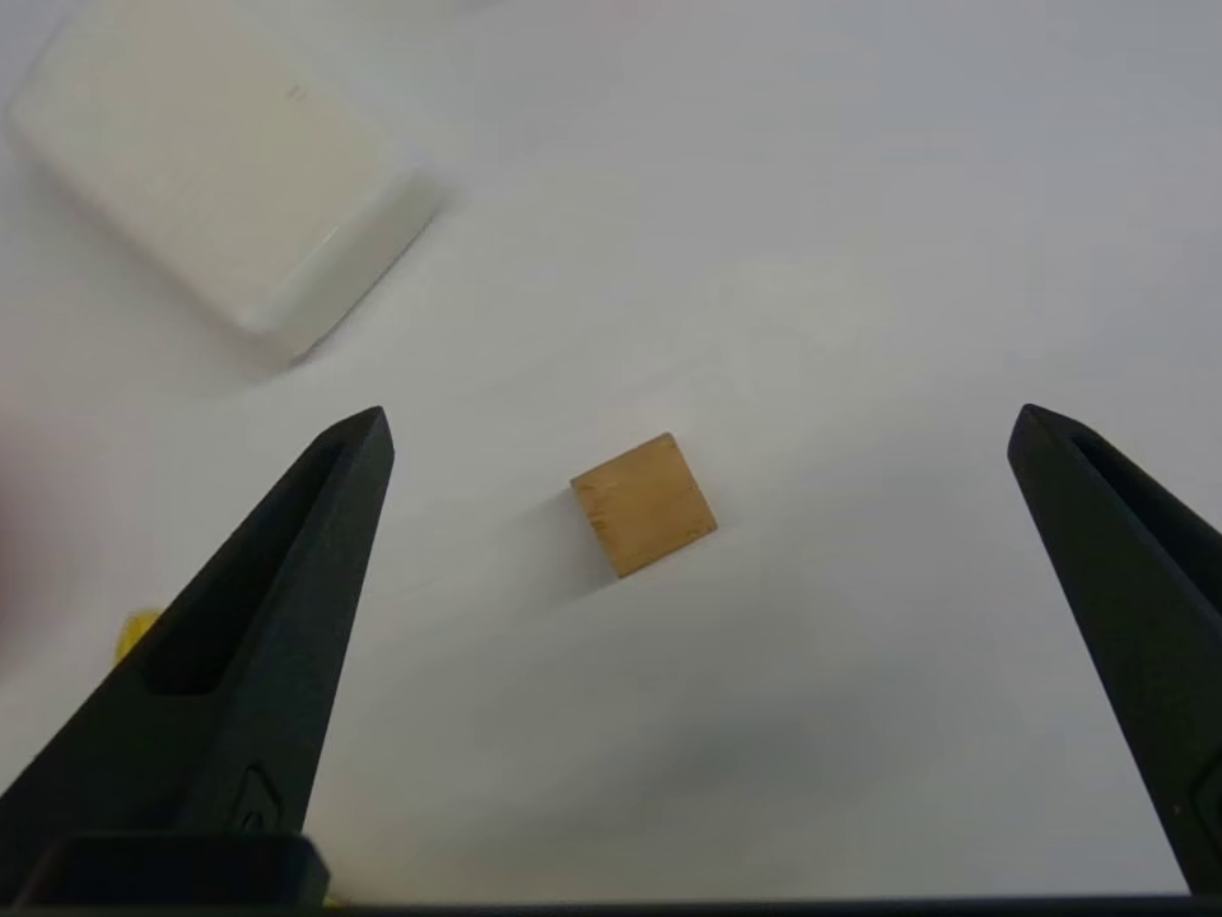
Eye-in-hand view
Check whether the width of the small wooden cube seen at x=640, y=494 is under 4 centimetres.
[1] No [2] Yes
2
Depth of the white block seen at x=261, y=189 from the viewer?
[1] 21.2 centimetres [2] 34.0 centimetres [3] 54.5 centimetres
1
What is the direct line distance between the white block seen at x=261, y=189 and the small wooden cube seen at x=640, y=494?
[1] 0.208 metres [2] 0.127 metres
2
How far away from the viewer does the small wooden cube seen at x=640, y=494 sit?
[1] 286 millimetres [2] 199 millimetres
2
